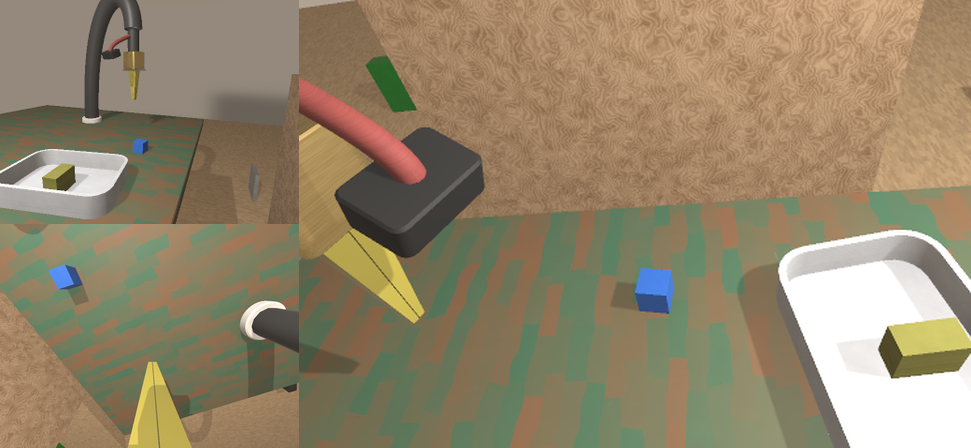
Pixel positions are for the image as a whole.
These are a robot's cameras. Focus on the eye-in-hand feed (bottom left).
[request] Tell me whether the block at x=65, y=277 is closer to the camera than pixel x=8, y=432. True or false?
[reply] true
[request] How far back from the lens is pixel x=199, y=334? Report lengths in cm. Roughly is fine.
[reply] It's roughly 30 cm from the lens.
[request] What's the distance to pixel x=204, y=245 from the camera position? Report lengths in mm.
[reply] That's 229 mm.
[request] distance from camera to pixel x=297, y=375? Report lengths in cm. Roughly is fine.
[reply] That's 35 cm.
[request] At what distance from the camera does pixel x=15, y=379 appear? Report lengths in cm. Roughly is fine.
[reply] I'd estimate 50 cm.
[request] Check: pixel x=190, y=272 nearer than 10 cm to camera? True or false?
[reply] false
